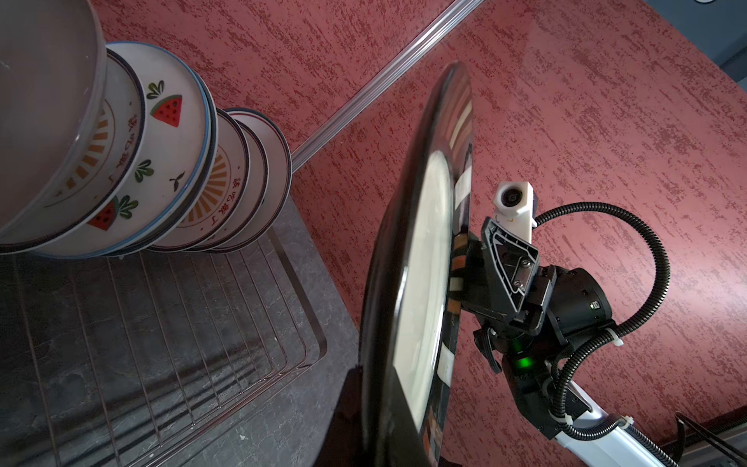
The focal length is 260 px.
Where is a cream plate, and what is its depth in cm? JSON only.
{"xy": [169, 162], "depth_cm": 24.4}
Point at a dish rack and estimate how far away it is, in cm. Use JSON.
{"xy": [144, 343], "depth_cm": 28.4}
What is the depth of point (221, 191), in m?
0.322
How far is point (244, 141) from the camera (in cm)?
32.0
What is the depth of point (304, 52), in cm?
57.1
